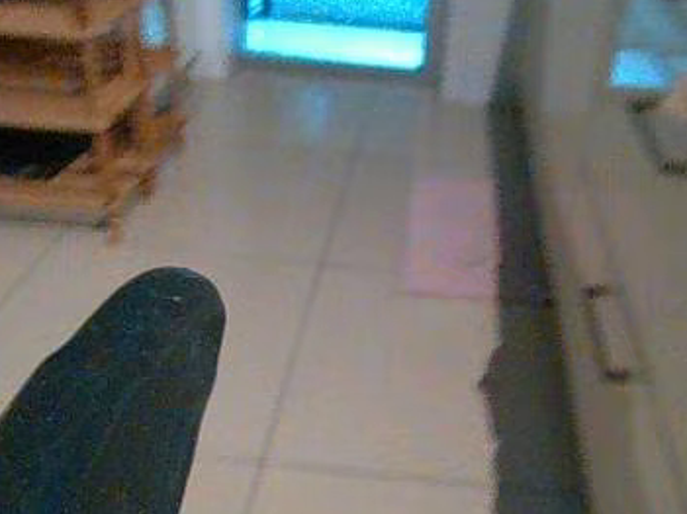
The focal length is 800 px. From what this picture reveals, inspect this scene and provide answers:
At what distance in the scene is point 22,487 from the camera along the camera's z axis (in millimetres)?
62

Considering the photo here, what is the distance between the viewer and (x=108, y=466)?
0.226 ft

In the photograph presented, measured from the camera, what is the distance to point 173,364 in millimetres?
85

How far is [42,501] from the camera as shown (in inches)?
2.42

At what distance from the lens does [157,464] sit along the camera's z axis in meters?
0.081

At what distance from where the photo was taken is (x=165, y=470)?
84mm

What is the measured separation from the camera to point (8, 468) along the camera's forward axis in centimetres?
6.4
